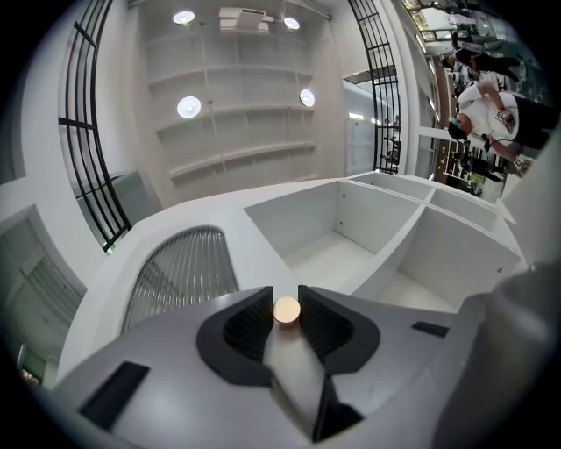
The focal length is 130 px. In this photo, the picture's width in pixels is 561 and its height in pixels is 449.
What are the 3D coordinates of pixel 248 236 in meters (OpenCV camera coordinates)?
(-0.057, 0.023, 0.217)

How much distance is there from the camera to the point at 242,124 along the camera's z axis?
343.7 centimetres

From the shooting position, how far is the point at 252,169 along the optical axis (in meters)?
4.22

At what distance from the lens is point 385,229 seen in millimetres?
389

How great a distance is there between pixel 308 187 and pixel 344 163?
5.11 metres

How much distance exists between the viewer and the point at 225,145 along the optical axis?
3498mm

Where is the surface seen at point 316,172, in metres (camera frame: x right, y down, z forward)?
(1.499, -2.212, 5.495)

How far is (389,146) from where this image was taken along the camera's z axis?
3207mm

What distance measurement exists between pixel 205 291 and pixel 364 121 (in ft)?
22.77

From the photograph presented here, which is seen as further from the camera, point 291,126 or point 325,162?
point 325,162

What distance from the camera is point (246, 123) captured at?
348.6cm

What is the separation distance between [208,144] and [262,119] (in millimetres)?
1893

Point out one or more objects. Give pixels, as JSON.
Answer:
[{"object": "knob", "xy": [287, 310]}]

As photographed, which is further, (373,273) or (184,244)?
(184,244)

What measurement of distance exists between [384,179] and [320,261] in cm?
53.2

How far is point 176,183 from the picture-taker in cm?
326.2

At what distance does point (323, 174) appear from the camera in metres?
5.52

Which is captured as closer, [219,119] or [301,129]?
[219,119]
